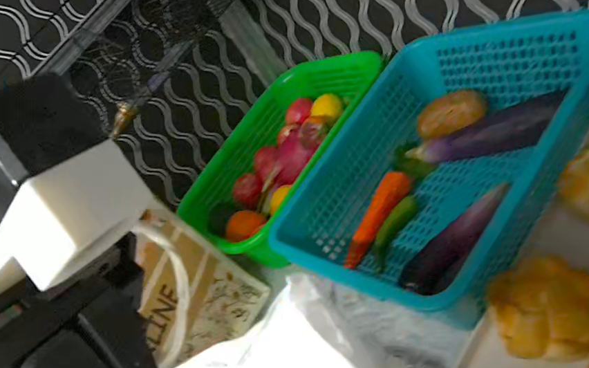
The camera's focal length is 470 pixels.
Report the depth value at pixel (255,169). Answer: 32.9 inches
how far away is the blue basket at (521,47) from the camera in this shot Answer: 22.9 inches
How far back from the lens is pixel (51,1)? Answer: 26.5 inches
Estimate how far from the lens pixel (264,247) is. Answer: 24.5 inches
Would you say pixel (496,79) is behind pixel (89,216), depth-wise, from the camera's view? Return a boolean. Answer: True
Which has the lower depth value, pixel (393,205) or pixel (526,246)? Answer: Pixel (526,246)
